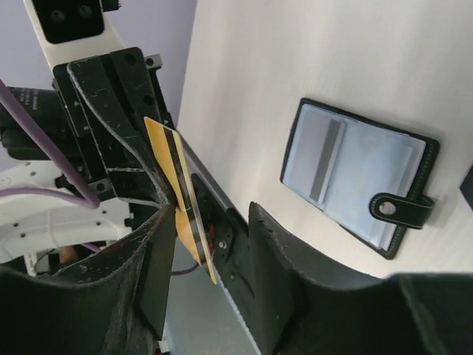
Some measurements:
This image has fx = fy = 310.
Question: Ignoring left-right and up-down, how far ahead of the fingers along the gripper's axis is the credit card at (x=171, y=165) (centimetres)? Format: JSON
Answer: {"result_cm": 2.4}

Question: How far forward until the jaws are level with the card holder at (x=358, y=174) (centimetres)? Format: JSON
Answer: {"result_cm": 9.0}

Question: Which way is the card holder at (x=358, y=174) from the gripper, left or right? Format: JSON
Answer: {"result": "right"}

